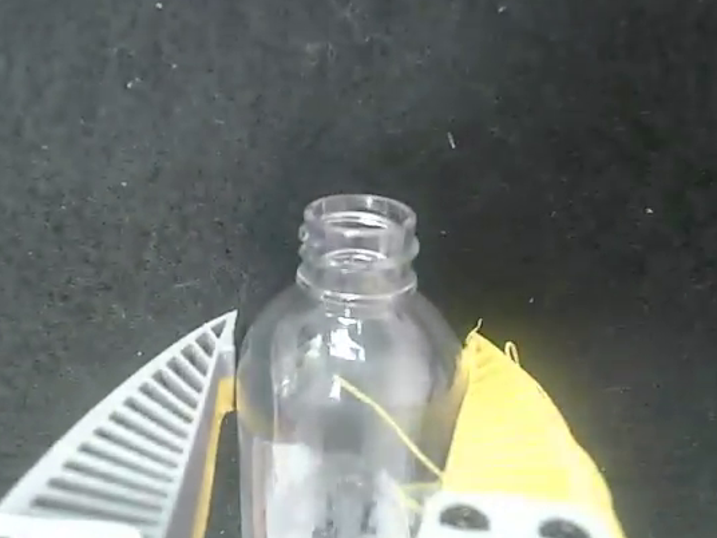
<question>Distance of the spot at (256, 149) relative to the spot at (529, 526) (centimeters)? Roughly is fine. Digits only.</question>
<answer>8</answer>
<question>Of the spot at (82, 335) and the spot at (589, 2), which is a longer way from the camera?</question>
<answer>spot at (82, 335)</answer>
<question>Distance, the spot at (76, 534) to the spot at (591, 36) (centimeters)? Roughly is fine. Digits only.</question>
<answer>12</answer>
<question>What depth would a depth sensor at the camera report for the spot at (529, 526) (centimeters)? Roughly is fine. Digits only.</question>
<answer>8</answer>
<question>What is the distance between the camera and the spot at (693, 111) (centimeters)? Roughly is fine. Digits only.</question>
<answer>12</answer>
